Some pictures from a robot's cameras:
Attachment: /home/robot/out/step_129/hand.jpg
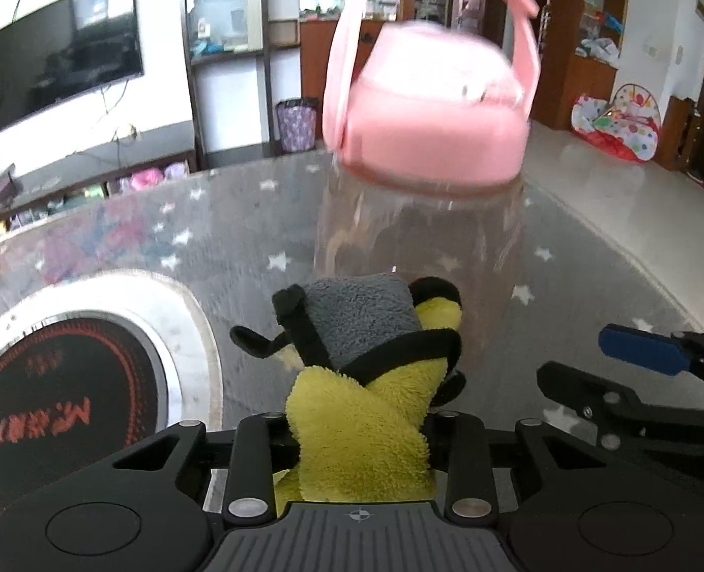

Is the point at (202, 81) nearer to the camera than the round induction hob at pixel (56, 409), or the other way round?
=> The round induction hob at pixel (56, 409).
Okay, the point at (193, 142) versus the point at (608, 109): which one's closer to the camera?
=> The point at (193, 142).
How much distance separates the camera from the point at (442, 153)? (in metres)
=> Approximately 0.15 m.
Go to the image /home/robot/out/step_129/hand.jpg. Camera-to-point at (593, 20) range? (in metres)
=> Approximately 2.41 m.
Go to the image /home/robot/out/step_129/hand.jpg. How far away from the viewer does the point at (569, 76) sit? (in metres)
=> Approximately 2.70 m.
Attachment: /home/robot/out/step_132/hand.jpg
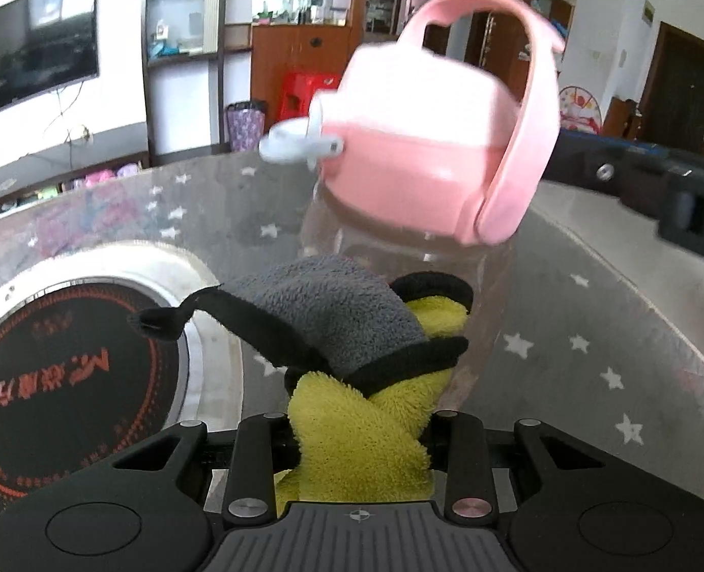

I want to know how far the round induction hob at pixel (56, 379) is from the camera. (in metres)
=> Approximately 0.22 m.
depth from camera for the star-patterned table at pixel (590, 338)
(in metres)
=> Approximately 0.30 m.
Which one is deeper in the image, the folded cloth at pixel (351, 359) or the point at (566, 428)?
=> The point at (566, 428).
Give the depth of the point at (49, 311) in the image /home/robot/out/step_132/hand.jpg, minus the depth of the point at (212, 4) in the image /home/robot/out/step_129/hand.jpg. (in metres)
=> -1.07 m.
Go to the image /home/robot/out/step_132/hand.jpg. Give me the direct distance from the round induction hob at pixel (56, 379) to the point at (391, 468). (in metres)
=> Approximately 0.27 m.
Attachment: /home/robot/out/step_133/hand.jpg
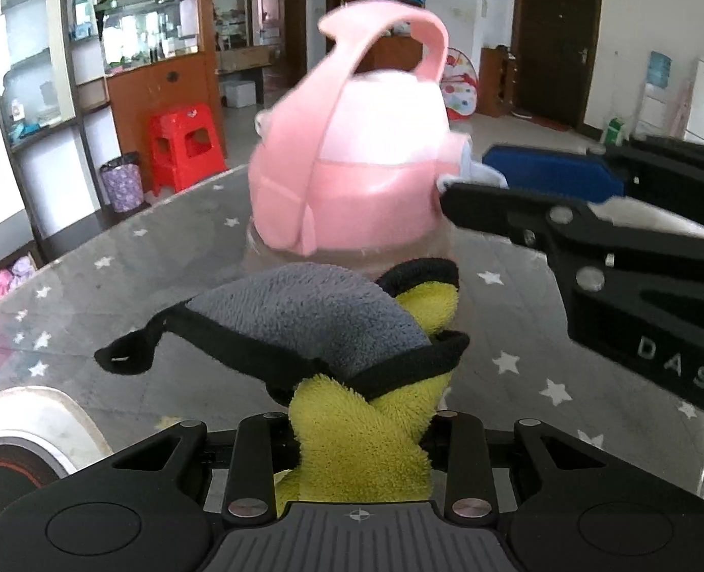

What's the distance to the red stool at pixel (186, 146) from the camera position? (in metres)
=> Approximately 1.88 m.
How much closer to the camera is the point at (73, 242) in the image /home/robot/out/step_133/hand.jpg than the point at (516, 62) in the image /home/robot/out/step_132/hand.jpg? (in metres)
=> 1.39 m.
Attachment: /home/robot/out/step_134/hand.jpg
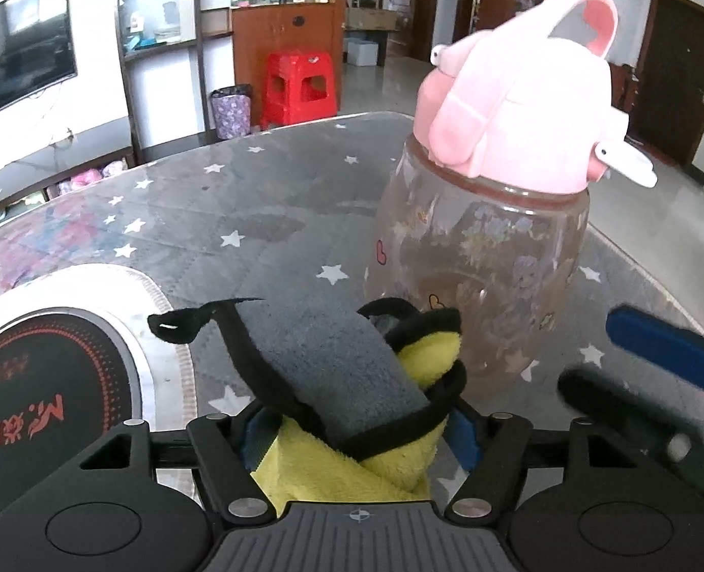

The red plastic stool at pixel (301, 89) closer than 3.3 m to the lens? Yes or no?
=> Yes.
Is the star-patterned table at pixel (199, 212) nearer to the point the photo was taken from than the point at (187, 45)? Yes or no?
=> Yes.
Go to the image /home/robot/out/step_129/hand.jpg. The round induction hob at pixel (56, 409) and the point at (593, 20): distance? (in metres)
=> Approximately 4.26 m.
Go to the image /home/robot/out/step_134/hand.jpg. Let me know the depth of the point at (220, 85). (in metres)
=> Approximately 1.87 m.
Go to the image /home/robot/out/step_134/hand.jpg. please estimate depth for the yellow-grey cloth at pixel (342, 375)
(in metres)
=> Approximately 0.10 m.
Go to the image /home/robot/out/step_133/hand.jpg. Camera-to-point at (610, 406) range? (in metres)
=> Approximately 0.24 m.
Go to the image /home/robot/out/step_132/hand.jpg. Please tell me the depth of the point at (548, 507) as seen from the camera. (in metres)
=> Approximately 0.06 m.
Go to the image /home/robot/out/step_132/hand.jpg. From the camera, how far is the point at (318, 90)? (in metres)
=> Approximately 1.91 m.
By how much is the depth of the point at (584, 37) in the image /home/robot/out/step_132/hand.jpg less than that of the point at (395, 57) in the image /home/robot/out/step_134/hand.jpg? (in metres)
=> 1.46 m.
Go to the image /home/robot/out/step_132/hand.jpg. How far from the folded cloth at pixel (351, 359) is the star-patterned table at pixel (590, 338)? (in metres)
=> Approximately 0.30 m.
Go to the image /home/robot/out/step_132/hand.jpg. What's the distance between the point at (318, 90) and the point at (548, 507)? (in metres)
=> Approximately 2.18 m.
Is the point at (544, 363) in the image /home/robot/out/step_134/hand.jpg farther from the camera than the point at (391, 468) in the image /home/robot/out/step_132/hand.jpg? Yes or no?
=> Yes.
